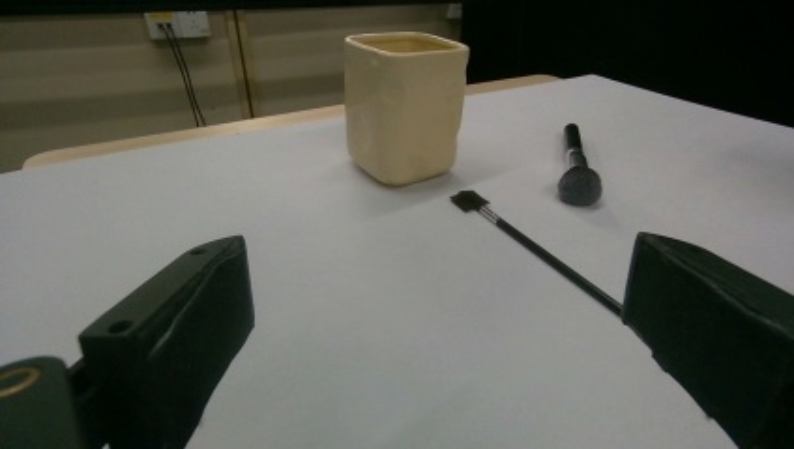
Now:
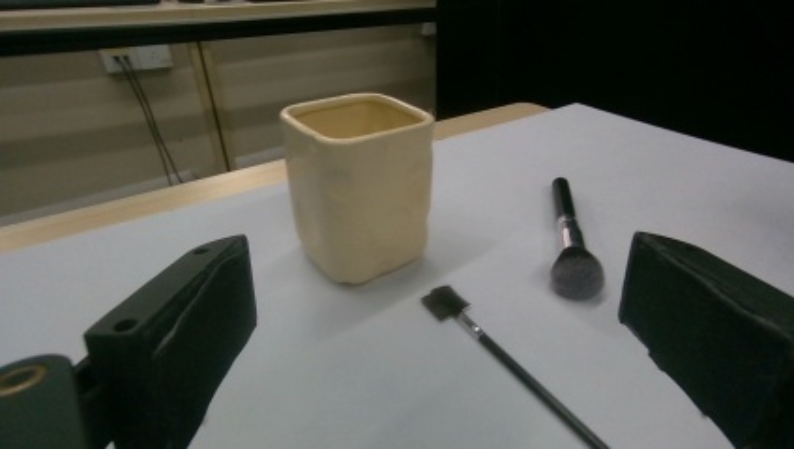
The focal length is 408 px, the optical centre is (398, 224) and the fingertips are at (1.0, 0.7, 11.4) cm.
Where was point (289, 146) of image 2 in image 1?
[350, 65]
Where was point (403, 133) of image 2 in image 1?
[447, 55]
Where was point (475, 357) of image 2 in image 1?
[493, 234]
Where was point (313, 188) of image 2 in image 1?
[369, 98]
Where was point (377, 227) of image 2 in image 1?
[418, 134]
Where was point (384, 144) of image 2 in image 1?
[432, 62]
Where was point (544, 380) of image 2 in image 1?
[548, 251]
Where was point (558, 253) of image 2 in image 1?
[565, 171]
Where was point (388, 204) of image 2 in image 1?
[429, 115]
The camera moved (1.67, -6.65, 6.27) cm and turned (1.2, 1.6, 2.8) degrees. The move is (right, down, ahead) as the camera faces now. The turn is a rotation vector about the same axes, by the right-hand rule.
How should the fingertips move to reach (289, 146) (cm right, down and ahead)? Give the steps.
Match in image 1: (350, 65)
Lens distortion: small
With the camera's turn undone = (350, 65) rotated by (-1.2, -1.6, -2.8) degrees = (331, 77)
Shift in y = 77 − 146 = -69 px
Pixels from centre = 77 − 224 = -147 px
Depth = (focal length × move down − pixels from centre × move ahead) / shift = (408 × (-6.65) − (-147) × 6.27) / (-69) = (-2713.2 − (-921.69)) / (-69) = -1791.51 / (-69) = 26.0 cm
Right of the camera = (x − centre x) × depth / focal length = (289 − 398) × 26.0 / 408 = -6.9 cm
Down from the camera = (y − centre y) × depth / focal length = (146 − 224) × 26.0 / 408 = -5.0 cm
From the fingertips = (right, down, depth) − fingertips = (-6.9, -5.0, 26.0) − (1.0, 0.7, 11.4) = (-7.9, -5.7, 14.6) cm
Would the fingertips close on that exact spot? no
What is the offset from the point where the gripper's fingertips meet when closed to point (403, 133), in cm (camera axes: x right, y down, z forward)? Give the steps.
Match in image 1: (447, 55)
Lens distortion: small
With the camera's turn undone = (447, 55) rotated by (-1.2, -1.6, -2.8) degrees = (427, 63)
Shift in y = 63 − 133 = -70 px
Pixels from centre = 63 − 224 = -161 px
Depth = (focal length × move down − pixels from centre × move ahead) / shift = (408 × (-6.65) − (-161) × 6.27) / (-70) = (-2713.2 − (-1009.47)) / (-70) = -1703.73 / (-70) = 24.3 cm
Right of the camera = (x − centre x) × depth / focal length = (403 − 398) × 24.3 / 408 = 0.3 cm
Down from the camera = (y − centre y) × depth / focal length = (133 − 224) × 24.3 / 408 = -5.4 cm
From the fingertips = (right, down, depth) − fingertips = (0.3, -5.4, 24.3) − (1.0, 0.7, 11.4) = (-0.7, -6.1, 12.9) cm
Would the fingertips close on that exact spot? no
